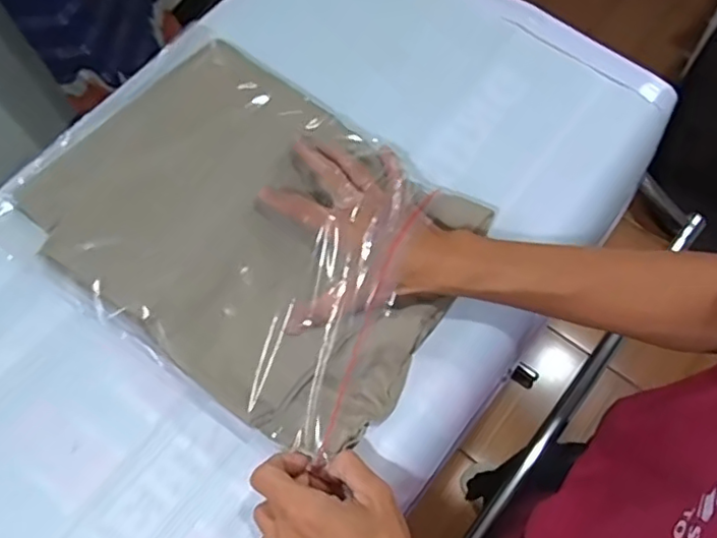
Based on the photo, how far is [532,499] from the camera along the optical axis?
1.887 ft

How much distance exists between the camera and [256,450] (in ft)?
1.66

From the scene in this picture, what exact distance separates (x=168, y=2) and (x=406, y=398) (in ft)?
5.80

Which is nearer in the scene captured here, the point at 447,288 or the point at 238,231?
the point at 447,288

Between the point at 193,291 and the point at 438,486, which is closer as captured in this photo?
the point at 193,291

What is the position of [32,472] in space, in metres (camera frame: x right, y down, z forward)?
(-0.256, 0.162, 0.517)

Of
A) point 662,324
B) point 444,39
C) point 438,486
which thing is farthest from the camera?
point 438,486

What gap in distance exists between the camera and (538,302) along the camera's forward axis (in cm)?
47.4

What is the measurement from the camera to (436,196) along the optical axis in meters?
0.55

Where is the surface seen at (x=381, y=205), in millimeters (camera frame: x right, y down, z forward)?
(21, -53, 537)

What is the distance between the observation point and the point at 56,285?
1.861ft

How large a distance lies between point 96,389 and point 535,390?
1.13 m

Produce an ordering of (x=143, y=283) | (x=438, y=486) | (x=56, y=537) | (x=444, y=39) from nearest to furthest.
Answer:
(x=56, y=537), (x=143, y=283), (x=444, y=39), (x=438, y=486)

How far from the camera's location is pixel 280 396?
1.660ft

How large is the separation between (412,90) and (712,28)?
1.05m

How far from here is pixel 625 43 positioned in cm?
203.9

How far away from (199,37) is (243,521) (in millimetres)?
465

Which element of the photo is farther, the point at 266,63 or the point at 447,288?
the point at 266,63

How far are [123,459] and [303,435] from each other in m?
0.15

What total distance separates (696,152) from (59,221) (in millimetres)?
1637

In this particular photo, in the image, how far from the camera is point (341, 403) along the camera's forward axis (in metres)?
0.50

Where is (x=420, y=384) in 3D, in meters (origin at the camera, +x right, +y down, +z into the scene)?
(0.052, 0.097, 0.511)

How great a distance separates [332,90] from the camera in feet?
2.10
